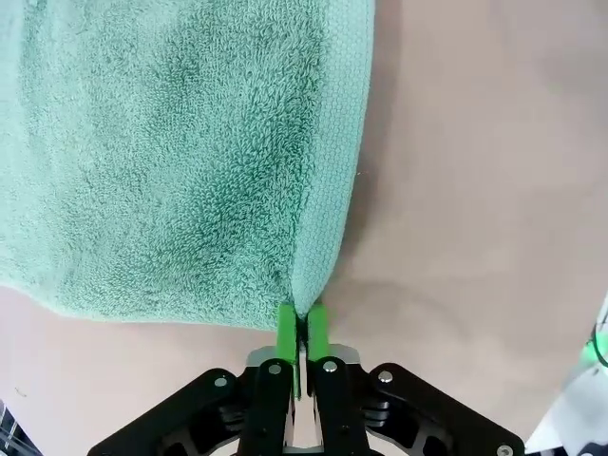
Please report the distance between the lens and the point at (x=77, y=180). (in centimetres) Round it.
The camera is 14 cm from the point at (x=77, y=180).
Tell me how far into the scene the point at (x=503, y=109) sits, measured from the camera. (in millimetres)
112 mm from the camera.
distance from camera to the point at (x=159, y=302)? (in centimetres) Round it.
Looks like 16 cm.
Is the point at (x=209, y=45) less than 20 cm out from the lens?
yes
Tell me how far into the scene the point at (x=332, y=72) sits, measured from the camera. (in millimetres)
Roughly 113 mm.
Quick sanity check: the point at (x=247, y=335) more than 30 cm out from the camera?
no
